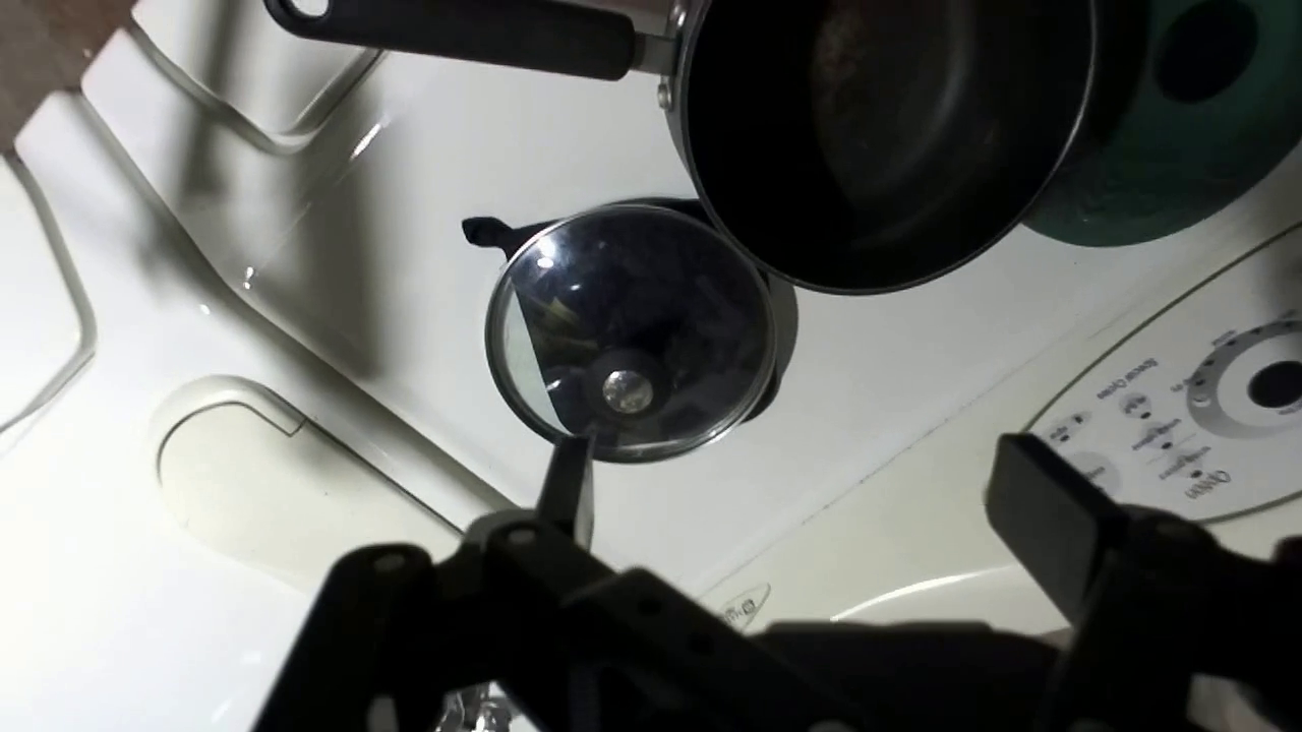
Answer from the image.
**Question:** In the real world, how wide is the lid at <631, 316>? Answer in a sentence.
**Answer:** Side to side, the width of the lid at <631, 316> is about 189 mm.

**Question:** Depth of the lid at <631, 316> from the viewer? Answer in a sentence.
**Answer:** The camera is separated from the lid at <631, 316> by 481 mm.

